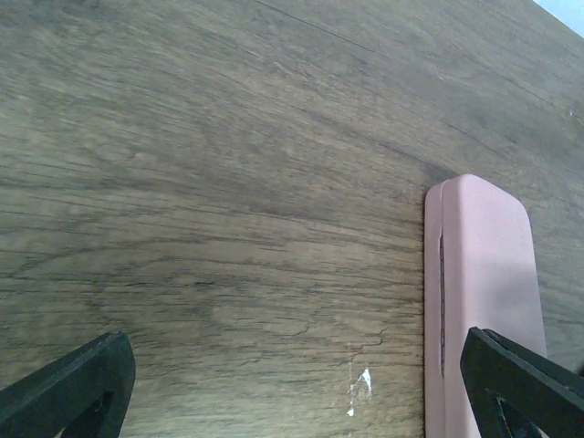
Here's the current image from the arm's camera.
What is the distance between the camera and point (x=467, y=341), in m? 0.09 metres
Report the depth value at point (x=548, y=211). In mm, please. 312 millimetres
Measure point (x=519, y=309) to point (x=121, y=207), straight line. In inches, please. 8 inches
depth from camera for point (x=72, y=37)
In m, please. 0.16 metres
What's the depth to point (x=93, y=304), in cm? 13 centimetres
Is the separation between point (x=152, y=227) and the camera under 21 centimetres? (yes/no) yes
